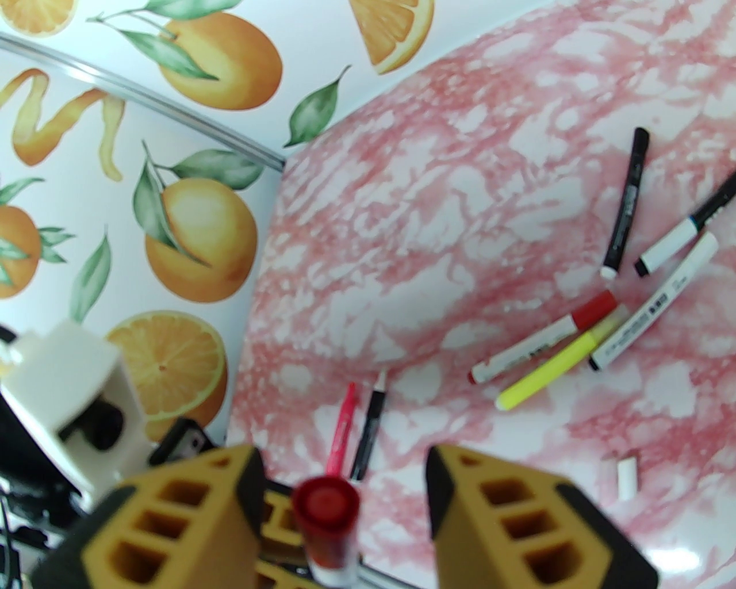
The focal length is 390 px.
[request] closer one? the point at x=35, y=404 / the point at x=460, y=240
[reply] the point at x=35, y=404
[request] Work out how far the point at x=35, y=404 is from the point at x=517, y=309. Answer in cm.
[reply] approx. 33.7 cm
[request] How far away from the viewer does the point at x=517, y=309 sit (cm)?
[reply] approx. 31.3 cm
